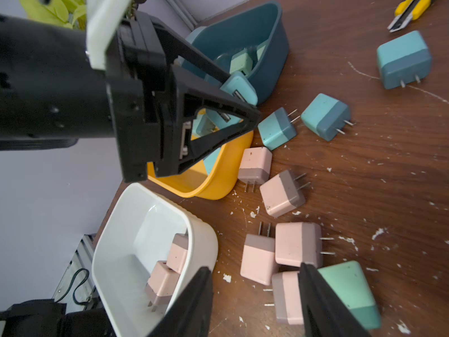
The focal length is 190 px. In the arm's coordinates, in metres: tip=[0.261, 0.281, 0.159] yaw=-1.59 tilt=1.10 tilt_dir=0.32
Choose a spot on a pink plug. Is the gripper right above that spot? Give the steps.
Pink plug: pixel (287, 298)
Going straight down, the gripper lands at: (323, 284)
Gap right in the image ≈ -0.031 m
Gap up in the image ≈ -0.013 m
Image right, in the arm's axes = (cos(yaw), sin(yaw)) = (cos(-1.59), sin(-1.59)) = (-0.019, -1.000)
Image up, in the arm's axes = (-sin(yaw), cos(yaw)) = (1.000, -0.019)
Move = gap right * image right + gap up * image up = -0.031 * (-0.019, -1.000) + (-0.013) * (1.000, -0.019) = (-0.012, 0.031) m
Goal = tip + move = (0.261, 0.281) + (-0.012, 0.031) = (0.249, 0.312) m
Length of the move = sqrt((-0.012)^2 + 0.031^2) = 0.033 m
Lined up (within 0.02 m)? 0.033 >= 0.02, so no
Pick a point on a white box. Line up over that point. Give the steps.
White box: pixel (204, 242)
Going straight down, the gripper lands at: (323, 284)
Gap right in the image ≈ -0.136 m
Gap up in the image ≈ 0.044 m
Image right, in the arm's axes = (cos(yaw), sin(yaw)) = (cos(-1.59), sin(-1.59)) = (-0.019, -1.000)
Image up, in the arm's axes = (-sin(yaw), cos(yaw)) = (1.000, -0.019)
Move = gap right * image right + gap up * image up = -0.136 * (-0.019, -1.000) + 0.044 * (1.000, -0.019) = (0.047, 0.135) m
Goal = tip + move = (0.261, 0.281) + (0.047, 0.135) = (0.308, 0.416) m
Length of the move = sqrt(0.047^2 + 0.135^2) = 0.143 m
Lined up to begin with (within 0.02 m)? 0.143 >= 0.02, so no
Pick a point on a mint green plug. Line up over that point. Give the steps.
Mint green plug: pixel (350, 283)
Going straight down, the gripper lands at: (323, 284)
Gap right in the image ≈ 0.029 m
Gap up in the image ≈ 0.000 m
Image right, in the arm's axes = (cos(yaw), sin(yaw)) = (cos(-1.59), sin(-1.59)) = (-0.019, -1.000)
Image up, in the arm's axes = (-sin(yaw), cos(yaw)) = (1.000, -0.019)
Move = gap right * image right + gap up * image up = 0.029 * (-0.019, -1.000) + 0.000 * (1.000, -0.019) = (-0.001, -0.029) m
Goal = tip + move = (0.261, 0.281) + (-0.001, -0.029) = (0.260, 0.252) m
Length of the move = sqrt((-0.001)^2 + (-0.029)^2) = 0.029 m
Lined up to begin with (within 0.02 m)? 0.029 >= 0.02, so no
